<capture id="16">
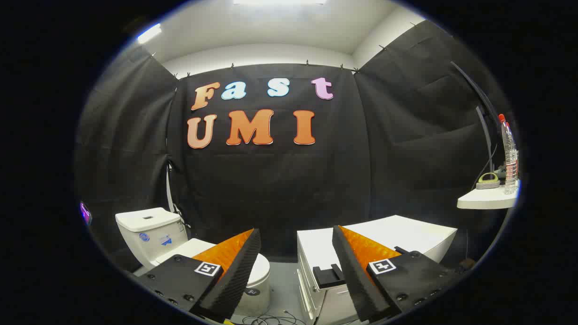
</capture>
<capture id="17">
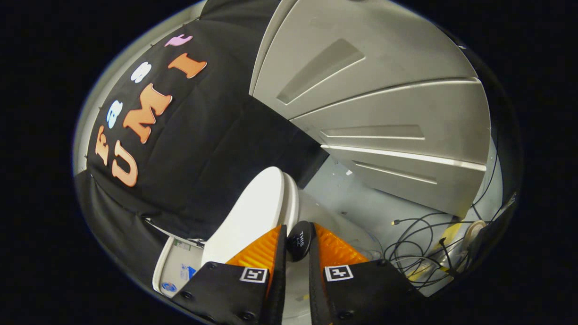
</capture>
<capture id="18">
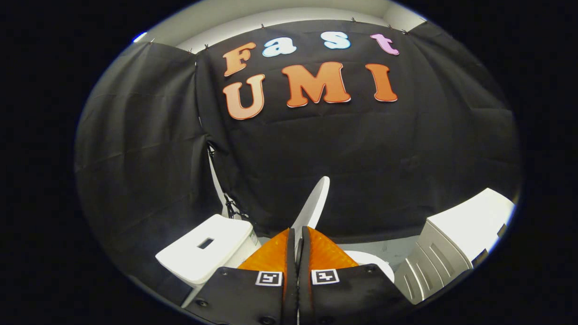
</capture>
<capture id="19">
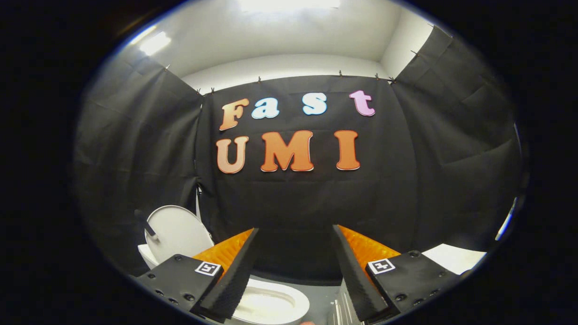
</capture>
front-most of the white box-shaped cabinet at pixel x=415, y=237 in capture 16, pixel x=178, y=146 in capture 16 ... white box-shaped cabinet at pixel x=415, y=237 in capture 16
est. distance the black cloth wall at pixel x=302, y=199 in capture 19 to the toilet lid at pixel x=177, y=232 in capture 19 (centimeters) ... 86
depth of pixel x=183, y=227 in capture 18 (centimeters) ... 74
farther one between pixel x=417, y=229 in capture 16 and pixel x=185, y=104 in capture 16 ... pixel x=185, y=104 in capture 16
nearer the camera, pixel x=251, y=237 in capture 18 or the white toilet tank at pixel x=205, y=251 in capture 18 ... white toilet tank at pixel x=205, y=251 in capture 18
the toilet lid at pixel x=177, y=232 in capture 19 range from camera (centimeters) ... 48
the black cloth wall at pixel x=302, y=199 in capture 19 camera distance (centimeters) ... 110
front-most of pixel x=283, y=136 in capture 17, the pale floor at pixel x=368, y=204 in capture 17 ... pale floor at pixel x=368, y=204 in capture 17
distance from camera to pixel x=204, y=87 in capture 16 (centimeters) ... 133
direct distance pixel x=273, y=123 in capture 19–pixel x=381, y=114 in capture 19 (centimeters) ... 90
